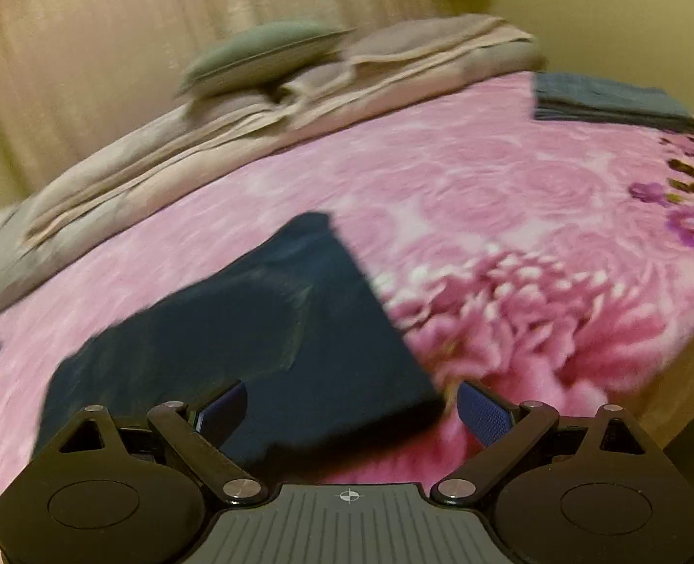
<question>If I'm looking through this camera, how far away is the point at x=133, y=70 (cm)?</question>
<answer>I'd estimate 140.6 cm.</answer>
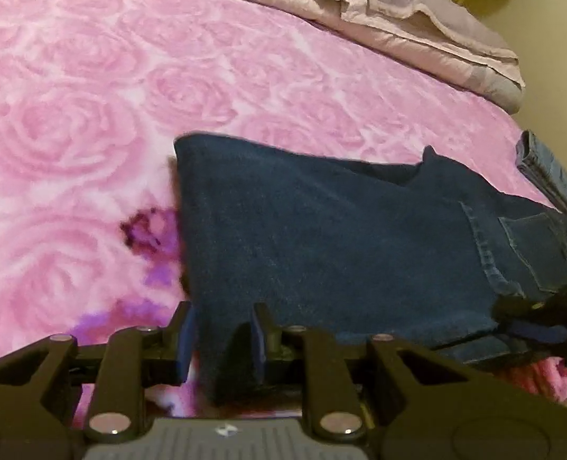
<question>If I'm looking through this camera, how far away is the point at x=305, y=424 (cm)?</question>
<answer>I'd estimate 6.3 cm.</answer>
